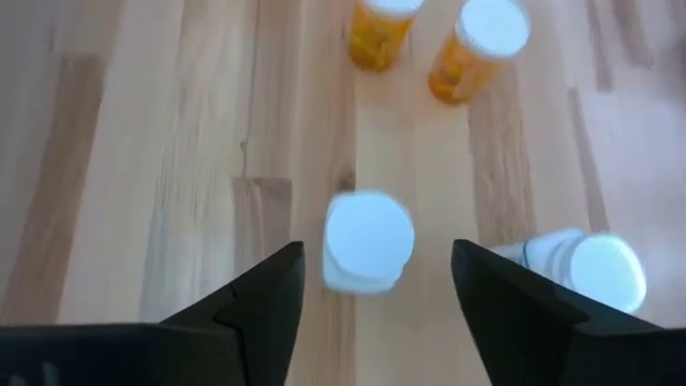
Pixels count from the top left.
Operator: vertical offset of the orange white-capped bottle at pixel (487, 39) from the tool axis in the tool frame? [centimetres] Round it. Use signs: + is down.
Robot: -7
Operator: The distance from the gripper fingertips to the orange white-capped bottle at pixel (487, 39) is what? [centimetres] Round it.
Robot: 17
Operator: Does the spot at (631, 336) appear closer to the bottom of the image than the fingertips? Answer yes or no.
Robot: yes
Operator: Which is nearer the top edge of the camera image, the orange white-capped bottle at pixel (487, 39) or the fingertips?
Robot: the orange white-capped bottle at pixel (487, 39)
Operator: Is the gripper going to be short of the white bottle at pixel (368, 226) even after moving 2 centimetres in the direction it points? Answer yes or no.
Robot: yes
